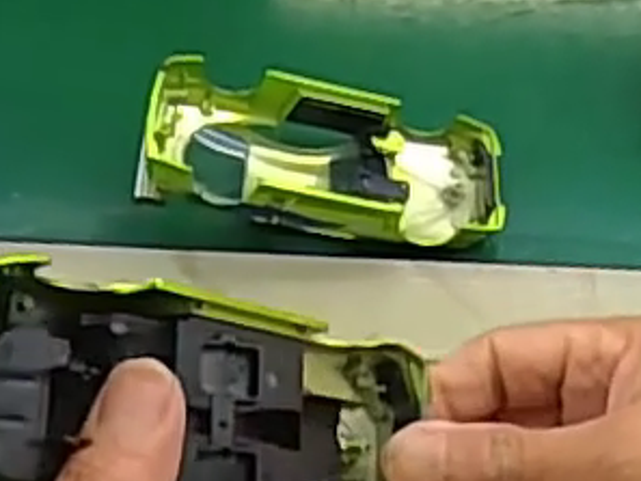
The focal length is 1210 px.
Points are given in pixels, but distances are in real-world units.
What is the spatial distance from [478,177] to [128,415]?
0.850 ft

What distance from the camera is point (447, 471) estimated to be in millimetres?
292

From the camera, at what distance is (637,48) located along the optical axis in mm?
511

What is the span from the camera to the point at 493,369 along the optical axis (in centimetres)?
31.8

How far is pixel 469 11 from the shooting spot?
52.5 centimetres

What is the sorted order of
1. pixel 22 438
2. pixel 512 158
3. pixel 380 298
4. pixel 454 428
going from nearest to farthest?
pixel 22 438
pixel 454 428
pixel 380 298
pixel 512 158

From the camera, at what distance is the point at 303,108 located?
0.46 m

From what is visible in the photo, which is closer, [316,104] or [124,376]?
[124,376]

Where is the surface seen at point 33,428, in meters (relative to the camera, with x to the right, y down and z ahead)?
(-0.055, 0.036, 0.234)

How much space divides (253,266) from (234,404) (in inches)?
7.02

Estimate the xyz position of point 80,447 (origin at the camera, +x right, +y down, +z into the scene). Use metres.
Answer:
(-0.046, 0.040, 0.235)

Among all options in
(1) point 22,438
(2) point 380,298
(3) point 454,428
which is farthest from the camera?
(2) point 380,298

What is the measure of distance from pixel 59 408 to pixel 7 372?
0.043ft

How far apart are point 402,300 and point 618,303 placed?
0.258 ft

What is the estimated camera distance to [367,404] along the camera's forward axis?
12.29 inches

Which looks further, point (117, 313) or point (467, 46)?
point (467, 46)

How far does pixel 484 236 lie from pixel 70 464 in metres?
0.25

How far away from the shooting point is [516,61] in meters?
0.51

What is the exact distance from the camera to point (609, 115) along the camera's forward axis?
20.00 inches

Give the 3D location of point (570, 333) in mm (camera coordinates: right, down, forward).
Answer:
(65, 24, 311)

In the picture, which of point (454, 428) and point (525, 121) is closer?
point (454, 428)

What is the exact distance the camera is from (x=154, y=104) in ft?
1.44

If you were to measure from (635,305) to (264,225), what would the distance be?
145 mm
